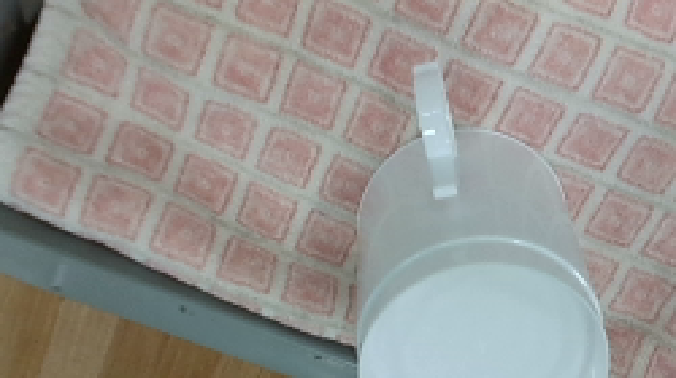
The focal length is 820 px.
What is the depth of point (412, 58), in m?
0.257
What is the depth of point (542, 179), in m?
0.258
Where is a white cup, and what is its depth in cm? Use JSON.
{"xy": [485, 355], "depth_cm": 21.8}
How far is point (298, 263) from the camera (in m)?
0.285
